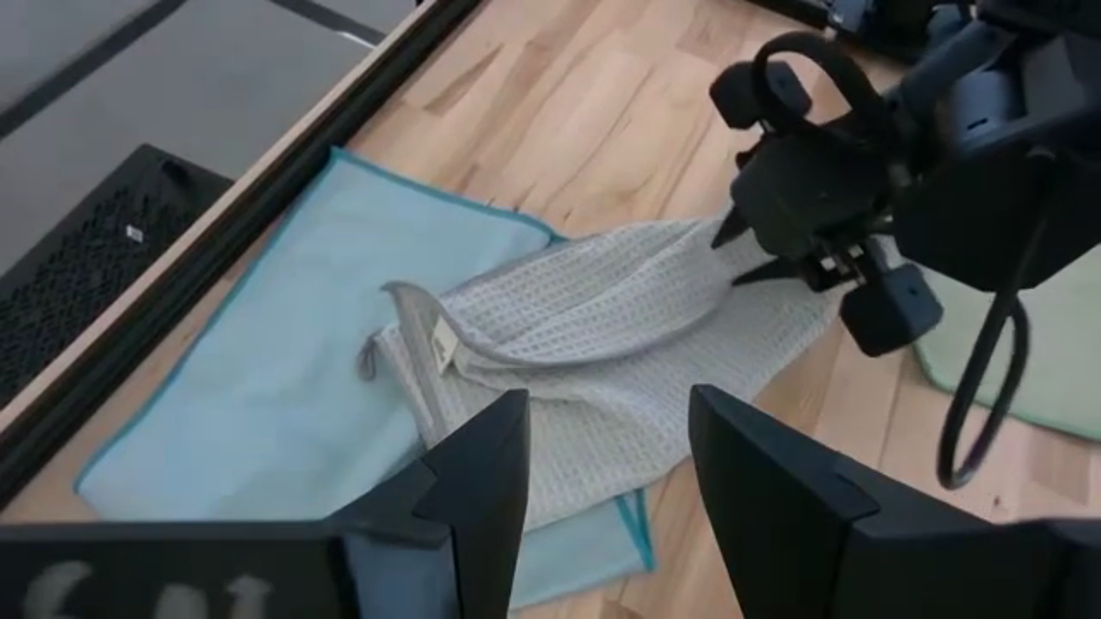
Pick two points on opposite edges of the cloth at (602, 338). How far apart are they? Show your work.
True span ≈ 17.6 cm
Endpoints: (579, 240), (638, 485)
Span in the image = √((638 − 579)² + (485 − 240)²) = 252 px
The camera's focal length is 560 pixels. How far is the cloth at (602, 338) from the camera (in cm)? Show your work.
Distance from the camera = focal length × true span ÷ span in the image = 560 × 17.6 ÷ 252 = 39.1 cm
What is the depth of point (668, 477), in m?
0.345
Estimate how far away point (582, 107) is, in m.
0.477
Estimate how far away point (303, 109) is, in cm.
149.6
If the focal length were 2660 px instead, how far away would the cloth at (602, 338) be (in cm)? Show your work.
Distance from the camera = focal length × true span ÷ span in the image = 2660 × 17.6 ÷ 252 = 185.8 cm
